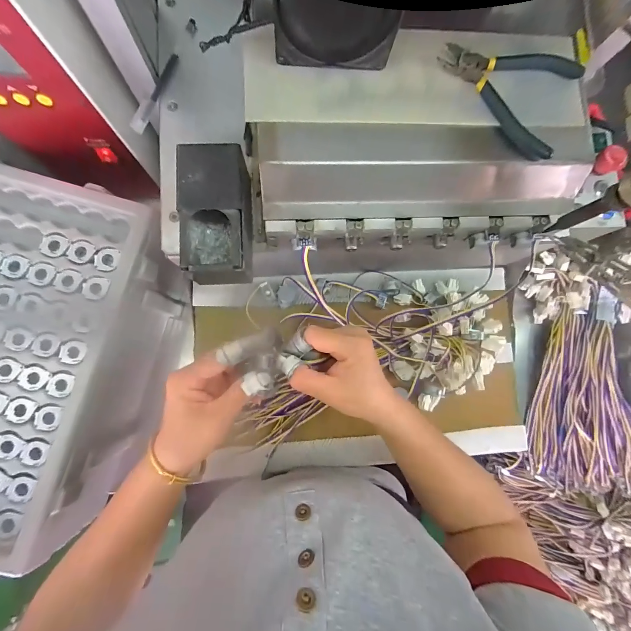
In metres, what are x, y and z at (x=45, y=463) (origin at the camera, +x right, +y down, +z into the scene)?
(-0.277, 0.152, 0.317)

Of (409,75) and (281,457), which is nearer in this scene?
(409,75)

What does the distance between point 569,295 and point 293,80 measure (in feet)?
1.643

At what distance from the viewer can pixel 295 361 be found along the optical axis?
0.252 m

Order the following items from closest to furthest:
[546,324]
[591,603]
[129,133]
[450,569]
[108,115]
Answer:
[450,569]
[108,115]
[129,133]
[546,324]
[591,603]

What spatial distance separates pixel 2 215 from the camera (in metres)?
0.354

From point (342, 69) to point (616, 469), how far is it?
690 mm

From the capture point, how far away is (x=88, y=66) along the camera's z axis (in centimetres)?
28.2

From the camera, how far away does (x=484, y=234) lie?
302mm

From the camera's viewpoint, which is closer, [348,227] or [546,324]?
[348,227]

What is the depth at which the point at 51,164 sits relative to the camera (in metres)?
0.394

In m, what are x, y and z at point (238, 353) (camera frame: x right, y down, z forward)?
(-0.061, 0.030, 0.246)

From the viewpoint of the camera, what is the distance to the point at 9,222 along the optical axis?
352mm

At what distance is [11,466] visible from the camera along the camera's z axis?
31.8 centimetres

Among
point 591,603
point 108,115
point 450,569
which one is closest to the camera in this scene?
point 450,569

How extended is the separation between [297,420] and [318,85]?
0.371 metres

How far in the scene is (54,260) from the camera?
13.69 inches

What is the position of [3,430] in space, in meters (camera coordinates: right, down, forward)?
(-0.324, 0.120, 0.321)

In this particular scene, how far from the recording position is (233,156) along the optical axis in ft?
0.889

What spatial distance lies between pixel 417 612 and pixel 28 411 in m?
0.397

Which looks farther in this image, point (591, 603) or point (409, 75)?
point (591, 603)

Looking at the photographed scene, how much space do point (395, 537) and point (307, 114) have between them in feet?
1.080

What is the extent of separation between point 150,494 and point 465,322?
37.4 centimetres
